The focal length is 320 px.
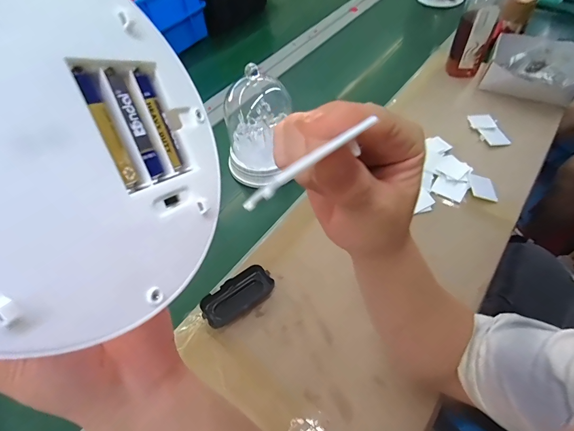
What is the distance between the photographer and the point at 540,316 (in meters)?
0.492

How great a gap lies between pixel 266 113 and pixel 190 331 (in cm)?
37.4

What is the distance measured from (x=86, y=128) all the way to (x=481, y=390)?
376mm

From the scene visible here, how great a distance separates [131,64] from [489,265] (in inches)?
21.81

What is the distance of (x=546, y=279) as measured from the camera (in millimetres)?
508

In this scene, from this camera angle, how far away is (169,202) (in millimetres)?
158

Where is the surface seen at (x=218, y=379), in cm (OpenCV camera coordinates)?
(-9.1, 21.8, 42.1)

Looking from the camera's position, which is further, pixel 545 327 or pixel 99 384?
pixel 545 327

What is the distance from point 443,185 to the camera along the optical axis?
0.595 metres

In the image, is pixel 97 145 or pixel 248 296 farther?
pixel 248 296

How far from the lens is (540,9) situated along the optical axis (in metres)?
0.934

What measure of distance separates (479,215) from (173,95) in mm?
562

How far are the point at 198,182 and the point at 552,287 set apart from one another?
58.5 centimetres

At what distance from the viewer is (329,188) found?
0.151 meters

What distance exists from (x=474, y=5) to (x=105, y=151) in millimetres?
922

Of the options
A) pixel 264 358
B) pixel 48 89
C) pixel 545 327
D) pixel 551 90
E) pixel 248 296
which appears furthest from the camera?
pixel 551 90

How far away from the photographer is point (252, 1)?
112.2cm

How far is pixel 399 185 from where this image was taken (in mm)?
182

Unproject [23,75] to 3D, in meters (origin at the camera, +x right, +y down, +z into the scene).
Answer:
(-0.091, -0.048, 0.112)

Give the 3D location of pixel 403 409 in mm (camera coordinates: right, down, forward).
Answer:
(140, 234, 380)

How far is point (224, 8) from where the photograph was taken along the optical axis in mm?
1095

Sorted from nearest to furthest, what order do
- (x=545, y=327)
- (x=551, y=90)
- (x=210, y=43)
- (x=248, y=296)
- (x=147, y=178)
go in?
(x=147, y=178), (x=545, y=327), (x=248, y=296), (x=551, y=90), (x=210, y=43)
